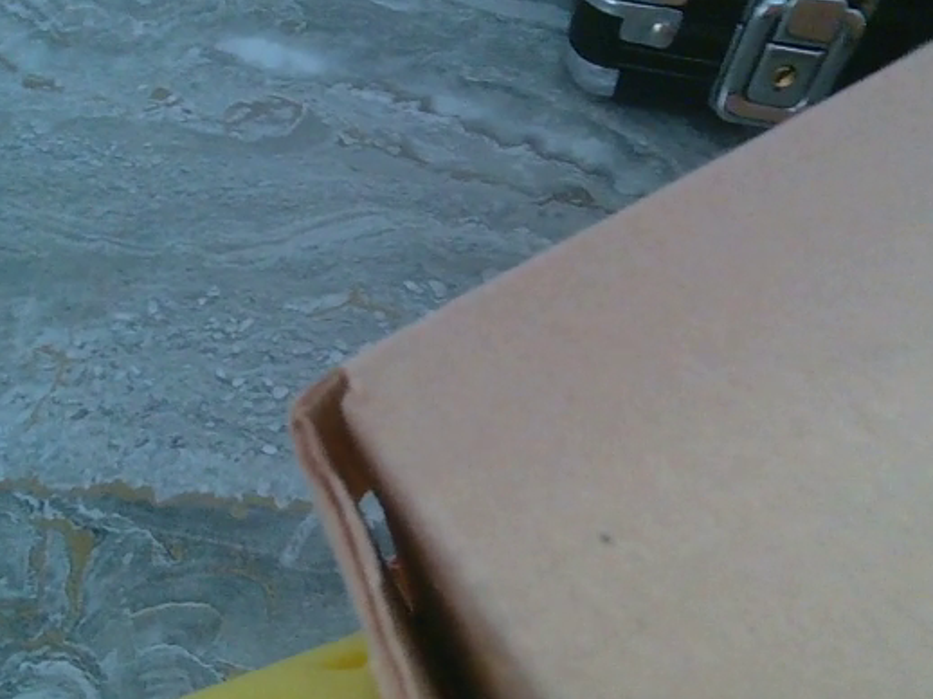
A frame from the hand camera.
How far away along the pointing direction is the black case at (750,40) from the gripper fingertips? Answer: 11.5 centimetres
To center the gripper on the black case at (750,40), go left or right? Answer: right
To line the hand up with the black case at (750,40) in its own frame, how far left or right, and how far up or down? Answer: 6.1 centimetres to the right and 7.6 centimetres up
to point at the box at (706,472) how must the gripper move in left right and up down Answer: 1.6 centimetres to the right and 4.4 centimetres up
